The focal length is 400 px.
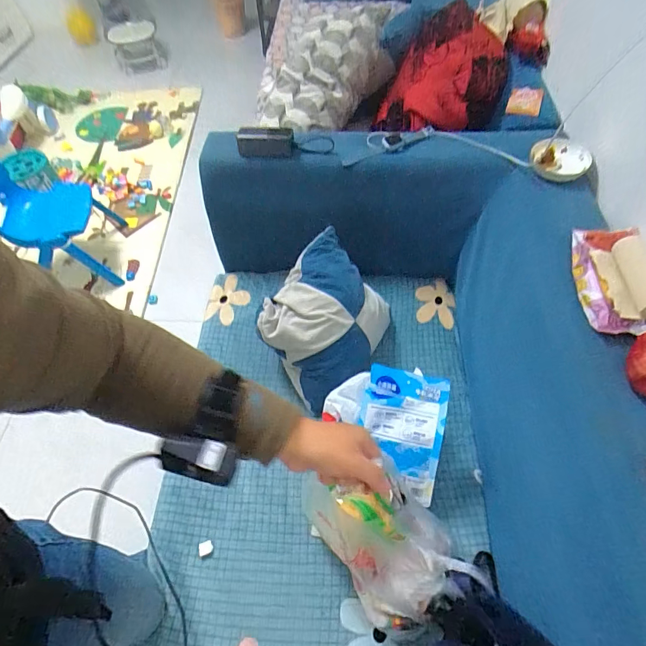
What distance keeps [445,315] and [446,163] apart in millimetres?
364

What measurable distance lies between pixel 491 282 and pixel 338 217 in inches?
16.53

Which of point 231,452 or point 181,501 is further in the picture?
point 181,501

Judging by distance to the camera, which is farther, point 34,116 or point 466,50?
point 34,116

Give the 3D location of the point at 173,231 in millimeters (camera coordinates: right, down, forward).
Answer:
(-650, -398, 1747)

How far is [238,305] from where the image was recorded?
105.4 centimetres

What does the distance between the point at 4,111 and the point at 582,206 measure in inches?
90.89

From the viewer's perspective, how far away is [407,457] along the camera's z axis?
2.461ft

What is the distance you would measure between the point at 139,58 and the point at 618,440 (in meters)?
2.753

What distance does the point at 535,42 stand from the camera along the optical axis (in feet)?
3.455

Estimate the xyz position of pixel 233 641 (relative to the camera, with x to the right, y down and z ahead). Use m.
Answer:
(-0.155, 0.549, 0.692)

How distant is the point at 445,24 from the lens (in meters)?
1.304

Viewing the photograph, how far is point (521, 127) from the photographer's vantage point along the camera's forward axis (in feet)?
3.044

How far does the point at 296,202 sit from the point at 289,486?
0.682 m

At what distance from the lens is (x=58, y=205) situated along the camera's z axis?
5.293 ft

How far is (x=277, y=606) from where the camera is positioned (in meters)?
0.719

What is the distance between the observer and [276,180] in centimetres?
99.3

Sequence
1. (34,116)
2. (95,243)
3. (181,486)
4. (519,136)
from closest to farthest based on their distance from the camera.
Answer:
1. (181,486)
2. (519,136)
3. (95,243)
4. (34,116)

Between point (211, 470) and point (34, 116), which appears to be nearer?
point (211, 470)

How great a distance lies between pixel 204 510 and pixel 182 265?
1.153 meters

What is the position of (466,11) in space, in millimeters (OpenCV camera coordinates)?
(450, -973, 1254)

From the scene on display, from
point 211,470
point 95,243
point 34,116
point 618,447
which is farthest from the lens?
point 34,116

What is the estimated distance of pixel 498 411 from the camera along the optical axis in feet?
2.789
